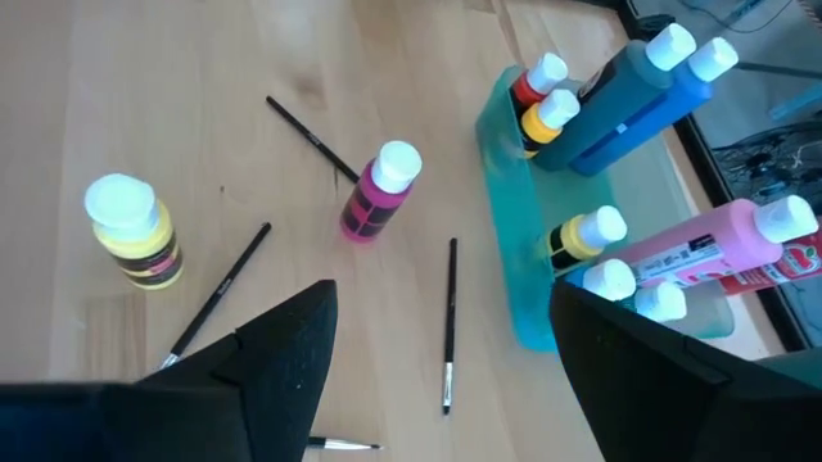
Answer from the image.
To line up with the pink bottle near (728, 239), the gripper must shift right.
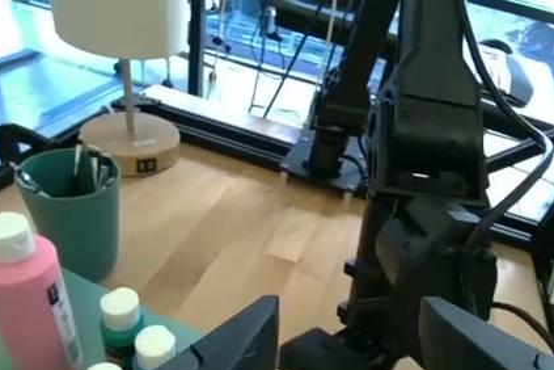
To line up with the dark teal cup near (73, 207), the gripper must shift left.
